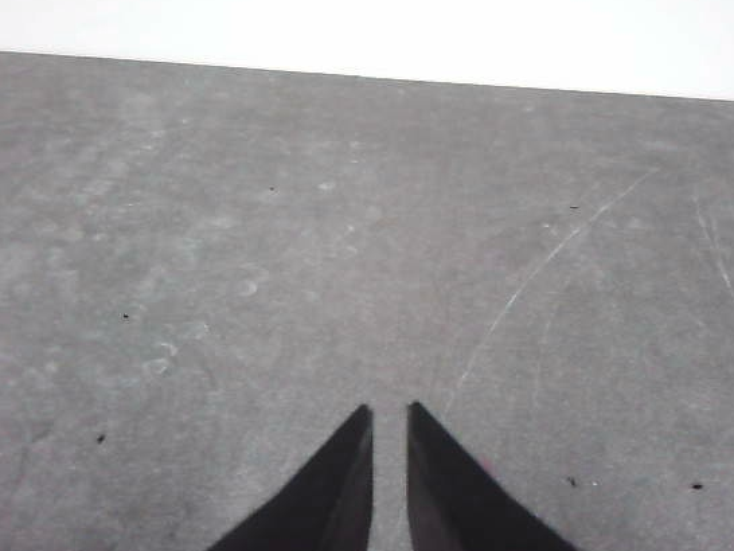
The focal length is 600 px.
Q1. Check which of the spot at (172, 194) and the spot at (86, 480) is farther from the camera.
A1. the spot at (172, 194)

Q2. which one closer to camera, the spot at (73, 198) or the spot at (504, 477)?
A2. the spot at (504, 477)

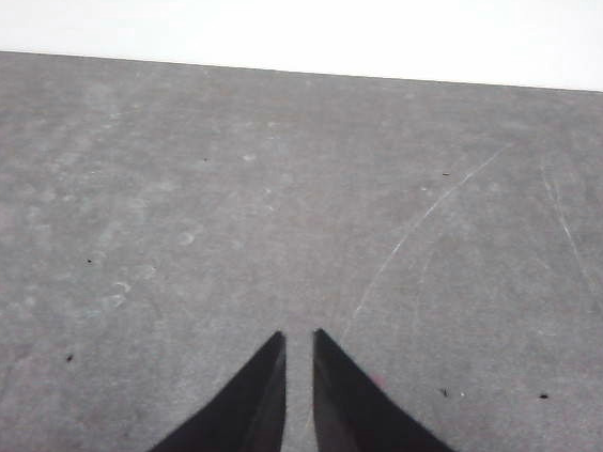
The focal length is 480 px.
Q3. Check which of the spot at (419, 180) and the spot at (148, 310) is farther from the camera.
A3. the spot at (419, 180)

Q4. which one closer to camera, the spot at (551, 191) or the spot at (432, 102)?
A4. the spot at (551, 191)

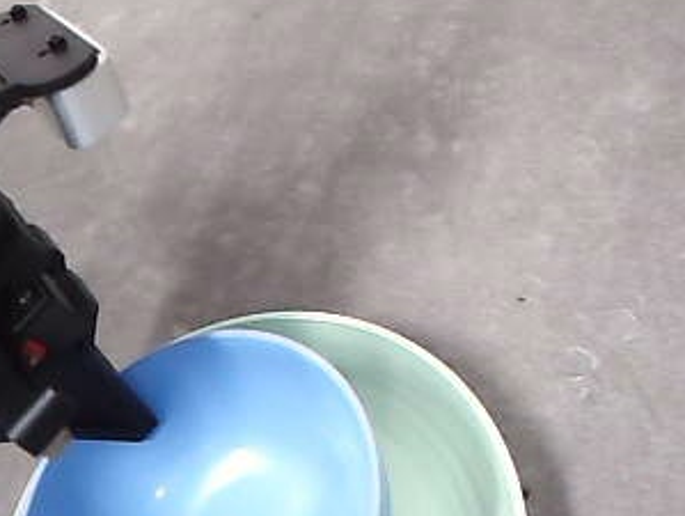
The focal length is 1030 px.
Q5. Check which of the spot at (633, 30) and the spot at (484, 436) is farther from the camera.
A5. the spot at (633, 30)

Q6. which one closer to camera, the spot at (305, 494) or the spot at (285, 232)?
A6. the spot at (305, 494)

